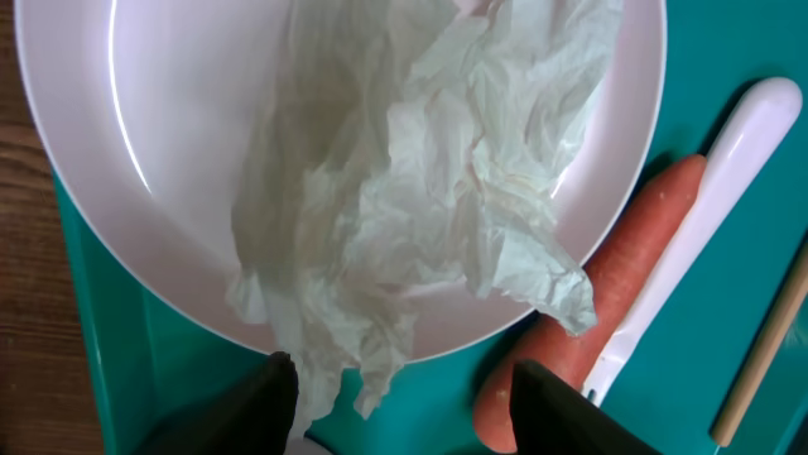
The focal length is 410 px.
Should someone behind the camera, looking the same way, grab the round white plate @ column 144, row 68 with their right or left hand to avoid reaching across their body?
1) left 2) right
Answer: 1
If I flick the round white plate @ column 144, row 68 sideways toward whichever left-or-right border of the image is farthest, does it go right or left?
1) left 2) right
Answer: 2
